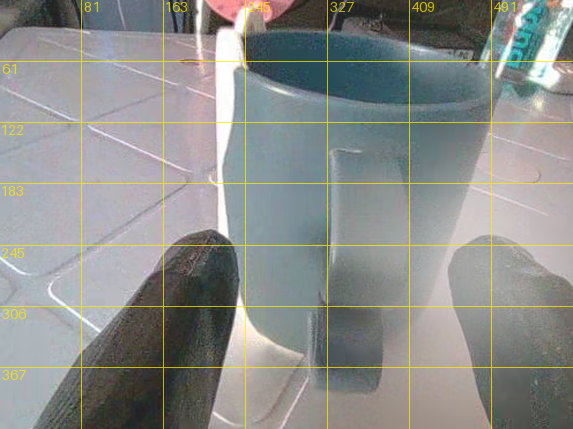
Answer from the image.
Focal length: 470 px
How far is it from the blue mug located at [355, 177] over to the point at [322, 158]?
1.2 centimetres
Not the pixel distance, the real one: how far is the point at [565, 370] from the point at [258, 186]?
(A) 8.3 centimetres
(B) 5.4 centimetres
(A)
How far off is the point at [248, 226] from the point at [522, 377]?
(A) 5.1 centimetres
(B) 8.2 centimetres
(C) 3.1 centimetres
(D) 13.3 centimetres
(B)
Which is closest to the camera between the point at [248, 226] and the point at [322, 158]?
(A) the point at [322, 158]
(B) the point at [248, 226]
(A)
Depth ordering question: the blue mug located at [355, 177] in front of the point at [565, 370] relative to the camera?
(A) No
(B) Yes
(A)
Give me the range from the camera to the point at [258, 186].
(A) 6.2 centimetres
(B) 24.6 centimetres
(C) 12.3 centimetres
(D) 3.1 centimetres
(C)
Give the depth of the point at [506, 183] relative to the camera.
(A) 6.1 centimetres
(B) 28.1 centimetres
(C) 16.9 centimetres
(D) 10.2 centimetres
(B)
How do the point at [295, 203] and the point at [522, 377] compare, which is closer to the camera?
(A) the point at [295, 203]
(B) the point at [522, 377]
(B)
